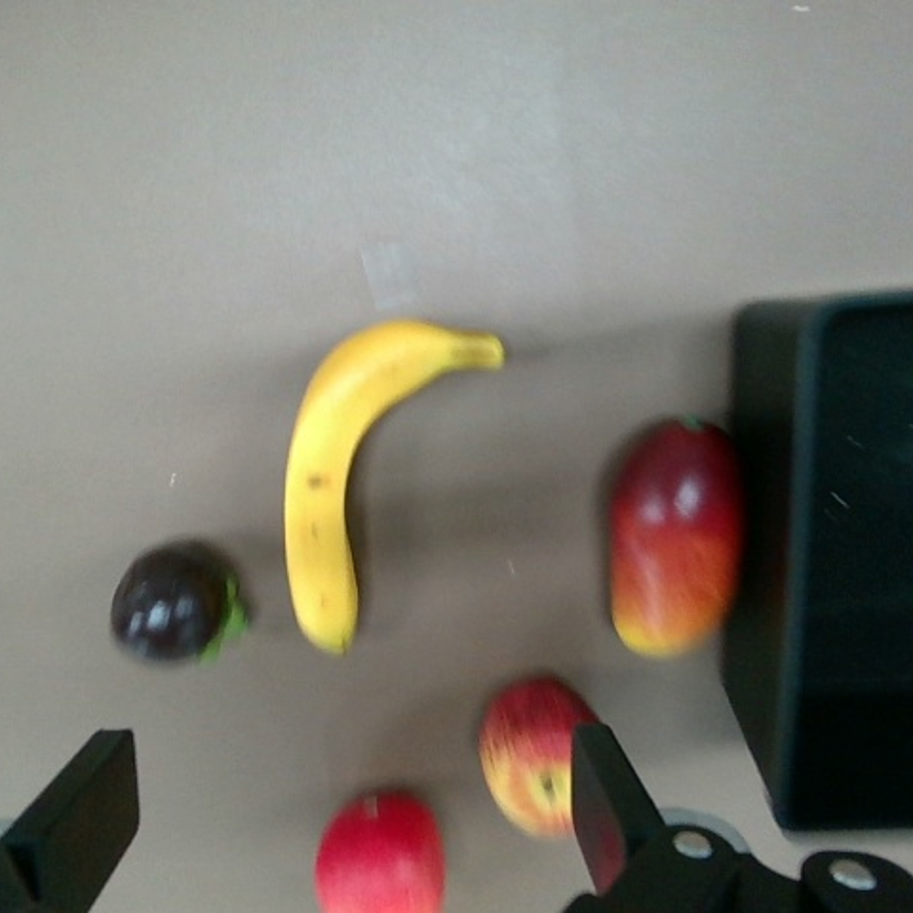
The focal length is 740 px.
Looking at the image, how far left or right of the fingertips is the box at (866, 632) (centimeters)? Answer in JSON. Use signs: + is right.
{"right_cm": 26}
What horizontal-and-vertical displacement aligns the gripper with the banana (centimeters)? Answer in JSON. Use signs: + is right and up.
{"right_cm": 0, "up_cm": 9}
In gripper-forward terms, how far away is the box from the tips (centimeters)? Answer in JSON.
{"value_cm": 24}
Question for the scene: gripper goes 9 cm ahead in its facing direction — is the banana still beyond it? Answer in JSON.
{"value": true}
